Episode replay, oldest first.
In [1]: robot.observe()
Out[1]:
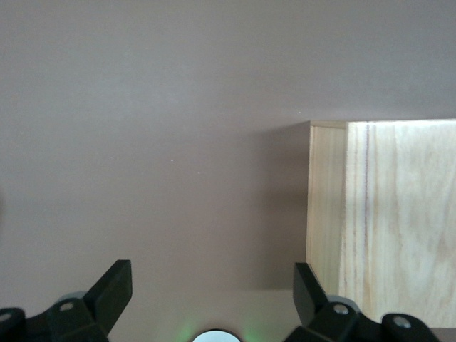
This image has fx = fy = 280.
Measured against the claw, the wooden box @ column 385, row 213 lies right.
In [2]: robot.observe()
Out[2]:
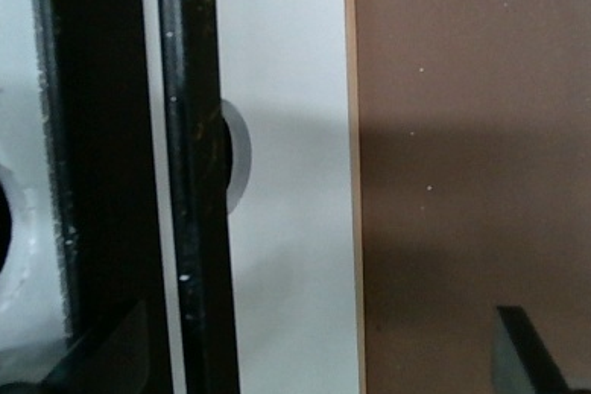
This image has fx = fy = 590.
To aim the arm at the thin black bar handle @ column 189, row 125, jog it 25 mm to the left and 63 mm up.
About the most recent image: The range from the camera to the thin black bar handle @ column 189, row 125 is 124 mm.
